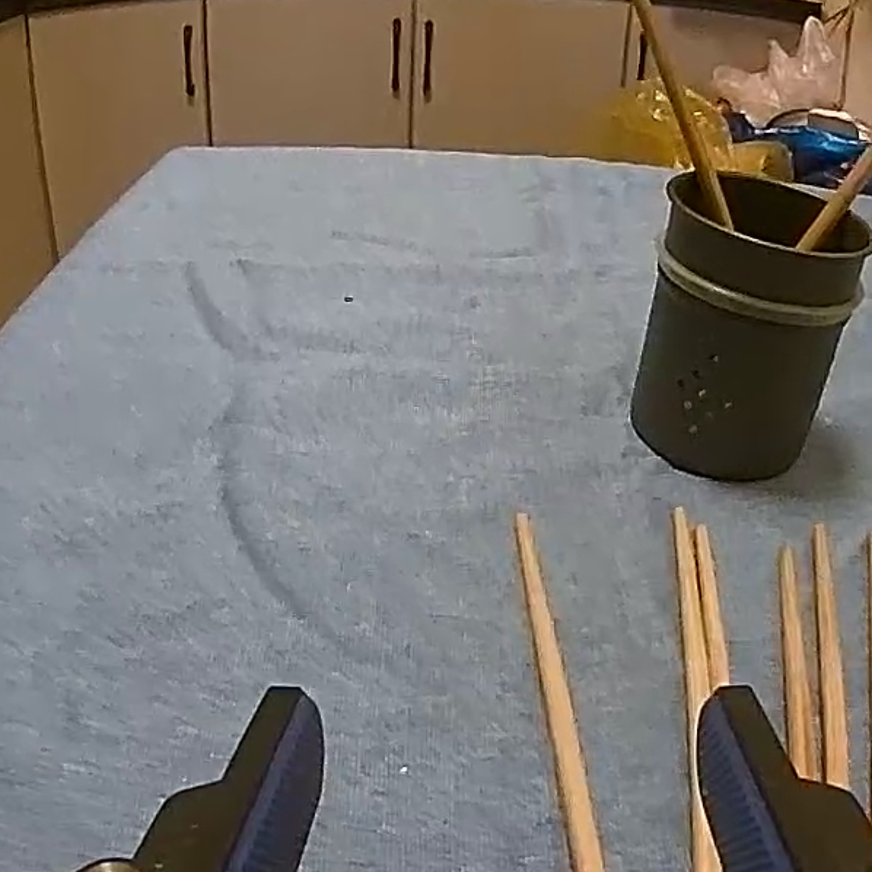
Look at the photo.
Suppose someone pokes the blue cloth near column 255, row 442 so it slides right in the picture; does it go toward the centre or away from the centre of the frame?
=> Toward the centre
Of two statements, 'the dark round utensil holder near column 750, row 317 is left of the centre' and 'the dark round utensil holder near column 750, row 317 is right of the centre', which is false, the second or the first?
=> The first
